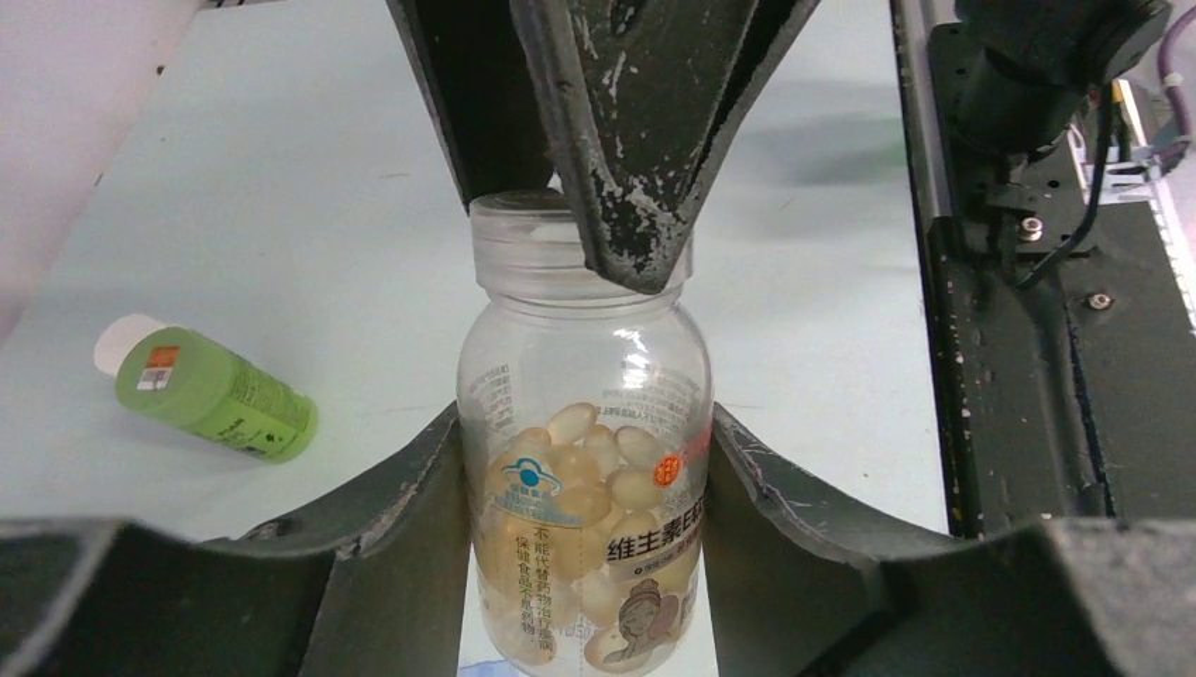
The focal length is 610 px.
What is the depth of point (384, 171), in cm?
50.0
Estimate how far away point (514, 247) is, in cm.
9.5
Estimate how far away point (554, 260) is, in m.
0.094
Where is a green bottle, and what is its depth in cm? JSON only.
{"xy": [188, 384], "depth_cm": 31.4}
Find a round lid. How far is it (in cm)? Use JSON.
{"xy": [529, 254], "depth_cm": 9.5}
